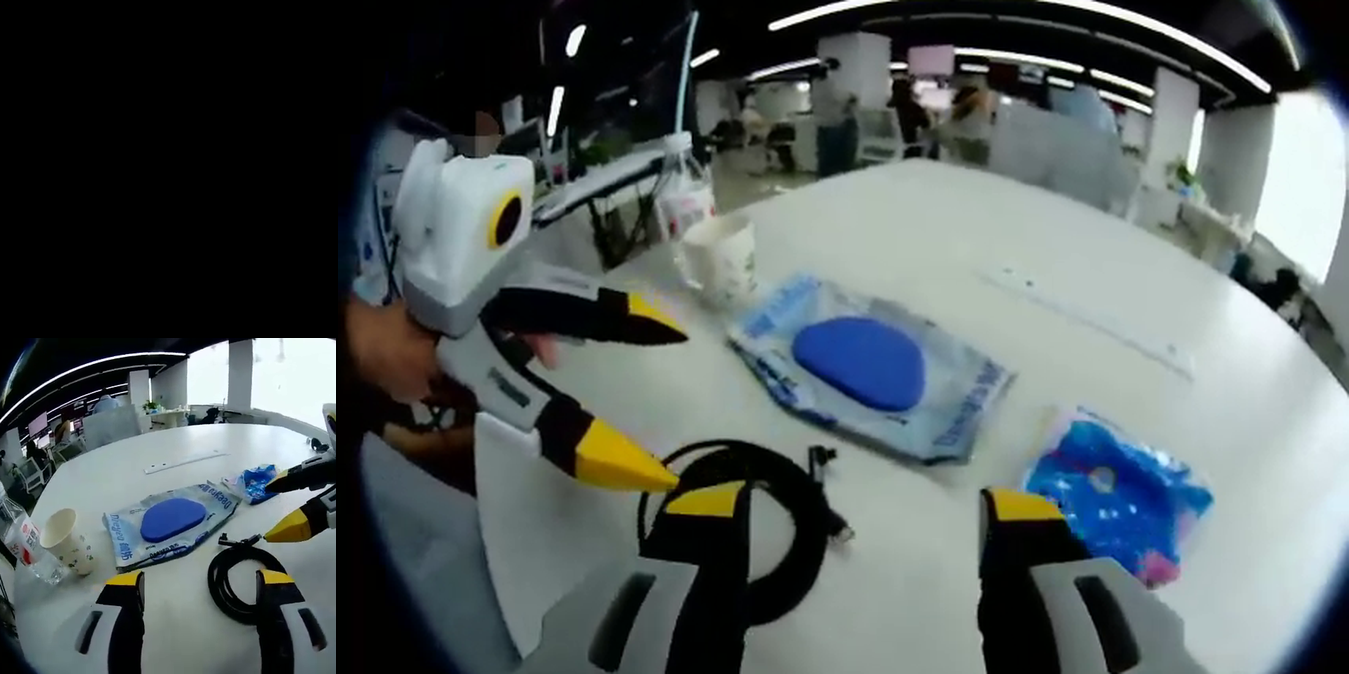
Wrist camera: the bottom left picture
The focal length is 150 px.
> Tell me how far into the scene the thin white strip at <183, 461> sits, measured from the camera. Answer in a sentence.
The camera is 43.2 cm from the thin white strip at <183, 461>.
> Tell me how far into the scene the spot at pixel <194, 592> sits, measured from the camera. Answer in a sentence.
The camera is 15.0 cm from the spot at pixel <194, 592>.
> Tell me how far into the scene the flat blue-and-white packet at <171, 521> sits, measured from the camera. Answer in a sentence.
The camera is 23.0 cm from the flat blue-and-white packet at <171, 521>.
